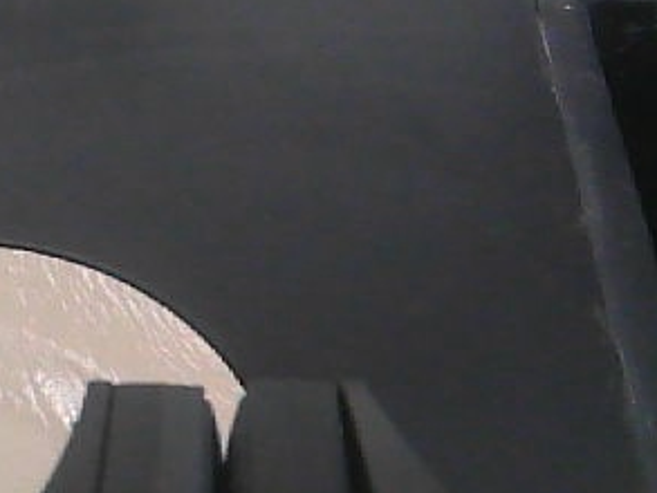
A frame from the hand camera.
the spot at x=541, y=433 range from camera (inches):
15.7
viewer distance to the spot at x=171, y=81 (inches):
20.6
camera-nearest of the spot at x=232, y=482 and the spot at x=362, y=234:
spot at x=232, y=482
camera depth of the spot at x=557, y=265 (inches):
18.0
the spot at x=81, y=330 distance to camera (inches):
14.0
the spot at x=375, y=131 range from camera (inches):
20.0
